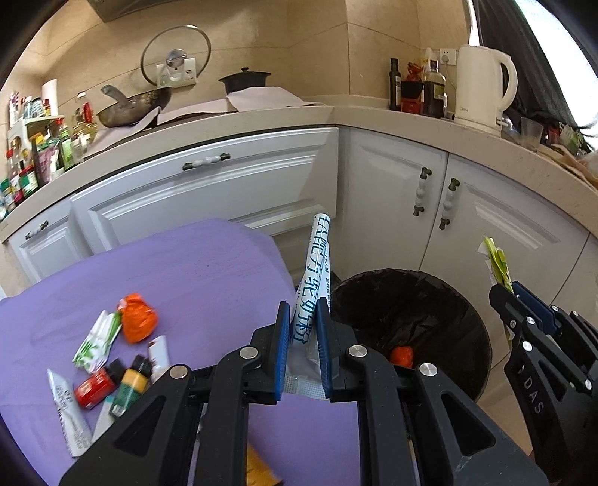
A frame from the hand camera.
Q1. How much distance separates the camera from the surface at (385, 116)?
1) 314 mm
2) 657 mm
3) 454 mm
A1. 3

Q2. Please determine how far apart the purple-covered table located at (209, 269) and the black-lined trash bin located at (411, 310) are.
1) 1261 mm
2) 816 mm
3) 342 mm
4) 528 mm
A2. 3

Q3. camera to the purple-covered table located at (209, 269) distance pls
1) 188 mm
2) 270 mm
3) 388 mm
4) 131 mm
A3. 2

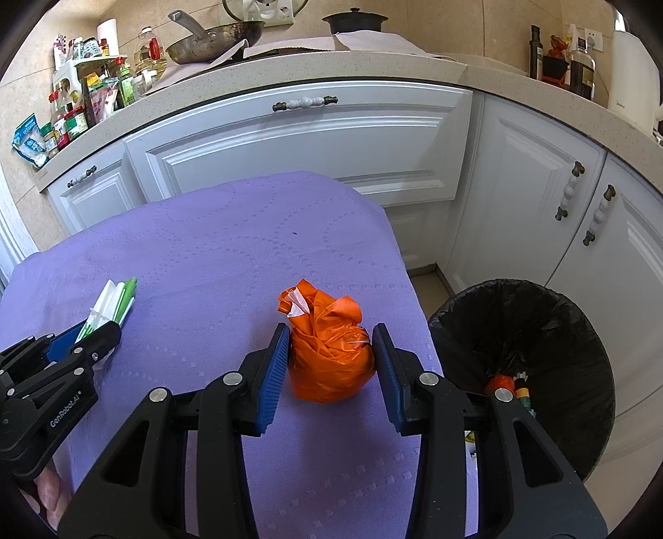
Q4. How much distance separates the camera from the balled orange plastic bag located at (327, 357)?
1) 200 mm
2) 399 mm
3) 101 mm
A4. 3

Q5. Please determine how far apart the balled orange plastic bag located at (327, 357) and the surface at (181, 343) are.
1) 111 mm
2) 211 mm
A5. 1

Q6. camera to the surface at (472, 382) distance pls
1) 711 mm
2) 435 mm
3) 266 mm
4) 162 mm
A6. 3

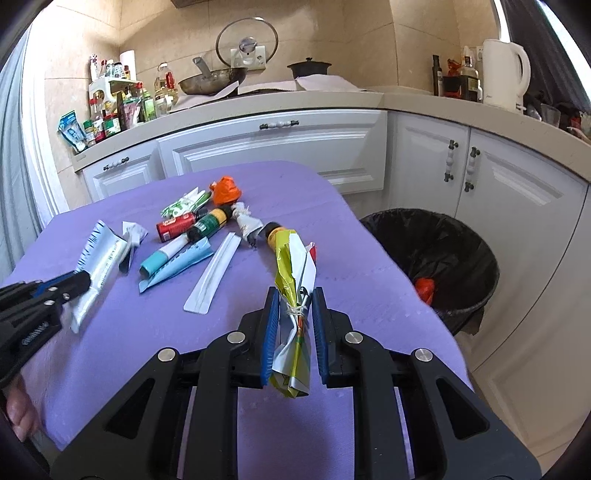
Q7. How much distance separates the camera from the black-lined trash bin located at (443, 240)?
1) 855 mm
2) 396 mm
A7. 2

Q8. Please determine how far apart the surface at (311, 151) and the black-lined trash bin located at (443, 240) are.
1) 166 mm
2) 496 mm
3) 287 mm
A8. 2

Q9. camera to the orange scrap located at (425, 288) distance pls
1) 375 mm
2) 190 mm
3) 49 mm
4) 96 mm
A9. 1

